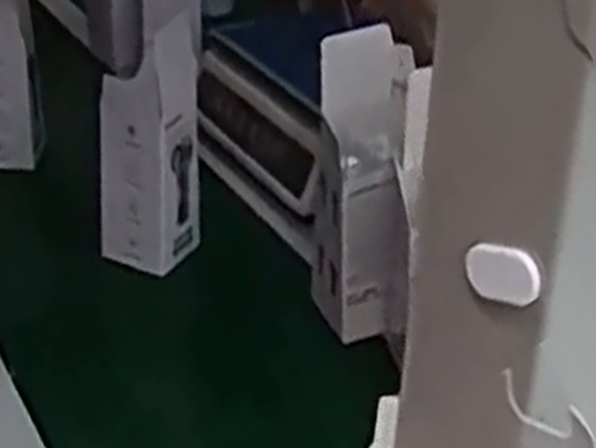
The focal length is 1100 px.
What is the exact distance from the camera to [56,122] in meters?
1.156

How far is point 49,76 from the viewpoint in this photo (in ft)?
3.656

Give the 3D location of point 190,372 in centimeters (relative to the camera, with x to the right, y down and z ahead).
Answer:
(-10.2, 14.0, 104.1)

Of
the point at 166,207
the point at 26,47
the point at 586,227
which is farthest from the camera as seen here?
the point at 26,47

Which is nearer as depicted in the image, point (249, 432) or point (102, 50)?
point (249, 432)

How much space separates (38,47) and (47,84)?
3.9 centimetres

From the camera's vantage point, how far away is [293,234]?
3.460 feet

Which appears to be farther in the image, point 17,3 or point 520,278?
point 17,3

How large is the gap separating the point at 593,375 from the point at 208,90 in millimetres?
997

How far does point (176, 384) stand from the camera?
103.7cm

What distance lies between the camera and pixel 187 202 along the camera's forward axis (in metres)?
1.018

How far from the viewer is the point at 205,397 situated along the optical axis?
1023mm

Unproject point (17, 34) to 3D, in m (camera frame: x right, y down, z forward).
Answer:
(-0.285, -0.194, 1.097)

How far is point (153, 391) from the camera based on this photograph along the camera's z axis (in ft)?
3.412

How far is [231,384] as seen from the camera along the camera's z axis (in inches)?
40.17

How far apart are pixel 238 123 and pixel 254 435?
14.21 inches

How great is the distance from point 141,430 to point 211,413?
2.71 inches

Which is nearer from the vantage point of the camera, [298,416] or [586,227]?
[586,227]

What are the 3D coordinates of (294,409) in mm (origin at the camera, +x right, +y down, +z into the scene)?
(-4, 165, 1001)

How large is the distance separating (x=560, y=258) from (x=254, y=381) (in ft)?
2.743

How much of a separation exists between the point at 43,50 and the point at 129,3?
0.825 ft

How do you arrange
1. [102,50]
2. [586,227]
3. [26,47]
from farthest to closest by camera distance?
[102,50]
[26,47]
[586,227]

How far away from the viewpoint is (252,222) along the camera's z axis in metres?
1.083
